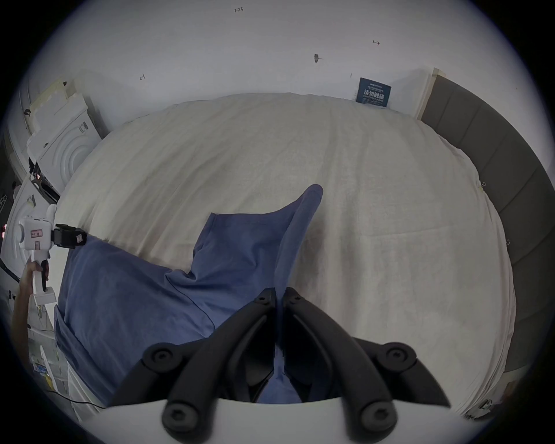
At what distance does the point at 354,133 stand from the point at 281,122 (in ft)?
0.629

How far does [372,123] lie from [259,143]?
37.2cm

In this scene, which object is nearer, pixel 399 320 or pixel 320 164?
pixel 399 320

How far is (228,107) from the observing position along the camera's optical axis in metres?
0.490

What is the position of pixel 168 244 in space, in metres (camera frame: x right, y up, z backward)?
(-0.162, -0.033, -0.208)

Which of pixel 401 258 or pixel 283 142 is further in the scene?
pixel 283 142

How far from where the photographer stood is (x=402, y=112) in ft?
1.922

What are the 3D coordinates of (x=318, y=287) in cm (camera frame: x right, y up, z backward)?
(4.7, -7.5, -17.7)

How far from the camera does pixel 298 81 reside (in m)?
0.590

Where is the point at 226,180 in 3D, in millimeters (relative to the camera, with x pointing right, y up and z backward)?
(-88, 72, -268)

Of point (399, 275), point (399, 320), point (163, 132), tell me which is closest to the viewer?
point (399, 320)

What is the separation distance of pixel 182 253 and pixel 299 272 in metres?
0.159

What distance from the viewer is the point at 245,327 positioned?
0.211ft

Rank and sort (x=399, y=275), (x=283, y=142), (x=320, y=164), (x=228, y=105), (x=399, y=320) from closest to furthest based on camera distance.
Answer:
(x=399, y=320) → (x=399, y=275) → (x=320, y=164) → (x=283, y=142) → (x=228, y=105)

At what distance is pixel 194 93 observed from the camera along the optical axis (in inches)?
25.04

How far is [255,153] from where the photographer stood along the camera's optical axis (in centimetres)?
30.6

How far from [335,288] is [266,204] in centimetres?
14.8

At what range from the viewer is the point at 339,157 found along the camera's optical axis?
294mm

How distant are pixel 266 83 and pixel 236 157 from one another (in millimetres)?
628

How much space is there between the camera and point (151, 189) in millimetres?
269

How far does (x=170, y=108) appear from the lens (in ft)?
1.963

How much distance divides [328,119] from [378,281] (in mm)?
428

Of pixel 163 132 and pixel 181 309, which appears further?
pixel 163 132
